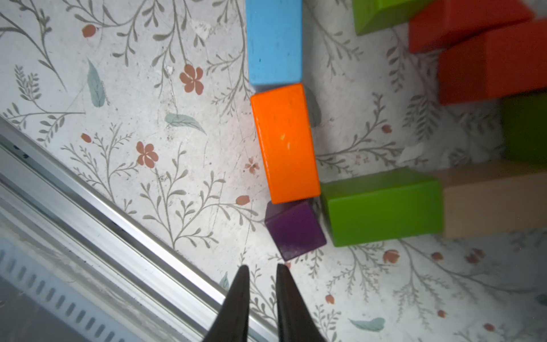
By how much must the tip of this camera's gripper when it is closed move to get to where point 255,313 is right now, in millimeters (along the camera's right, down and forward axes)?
(-9, 66, 69)

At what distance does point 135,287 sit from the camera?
0.562 ft

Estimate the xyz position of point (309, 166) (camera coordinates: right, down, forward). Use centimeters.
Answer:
(2.5, -0.1, 10.8)

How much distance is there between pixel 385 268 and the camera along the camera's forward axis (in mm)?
146

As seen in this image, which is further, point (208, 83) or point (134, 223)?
point (134, 223)

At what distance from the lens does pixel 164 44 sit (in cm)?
12.9

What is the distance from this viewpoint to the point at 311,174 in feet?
0.355

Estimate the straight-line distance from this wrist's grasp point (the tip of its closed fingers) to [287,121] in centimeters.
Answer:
7.5

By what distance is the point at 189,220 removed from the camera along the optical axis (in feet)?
0.501

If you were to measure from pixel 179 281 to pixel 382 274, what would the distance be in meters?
0.167

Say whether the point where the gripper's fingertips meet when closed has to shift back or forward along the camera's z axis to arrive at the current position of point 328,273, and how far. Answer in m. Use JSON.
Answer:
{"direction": "forward", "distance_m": 0.056}

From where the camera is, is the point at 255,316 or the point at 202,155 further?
the point at 255,316

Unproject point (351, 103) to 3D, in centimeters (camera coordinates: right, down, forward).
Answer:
(5.8, -3.9, 12.7)

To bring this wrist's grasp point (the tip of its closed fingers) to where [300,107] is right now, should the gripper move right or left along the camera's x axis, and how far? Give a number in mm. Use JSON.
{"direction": "right", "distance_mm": 19}

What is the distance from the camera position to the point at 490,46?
0.294ft

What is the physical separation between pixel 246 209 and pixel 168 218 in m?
0.063

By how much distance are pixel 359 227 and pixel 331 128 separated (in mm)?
62

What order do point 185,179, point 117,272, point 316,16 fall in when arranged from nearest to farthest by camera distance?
point 316,16 < point 185,179 < point 117,272

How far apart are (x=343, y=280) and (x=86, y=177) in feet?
0.715

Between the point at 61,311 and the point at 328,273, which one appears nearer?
the point at 328,273

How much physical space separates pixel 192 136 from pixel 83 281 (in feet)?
0.526

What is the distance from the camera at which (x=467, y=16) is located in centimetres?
8.9

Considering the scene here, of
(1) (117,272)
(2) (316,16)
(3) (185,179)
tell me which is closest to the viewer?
(2) (316,16)

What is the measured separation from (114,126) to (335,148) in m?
0.162

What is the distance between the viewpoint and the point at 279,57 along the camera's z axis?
0.325ft

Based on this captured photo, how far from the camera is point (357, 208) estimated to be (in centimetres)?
11.0

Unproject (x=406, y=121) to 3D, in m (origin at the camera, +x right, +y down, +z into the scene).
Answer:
(0.093, -0.028, 0.126)
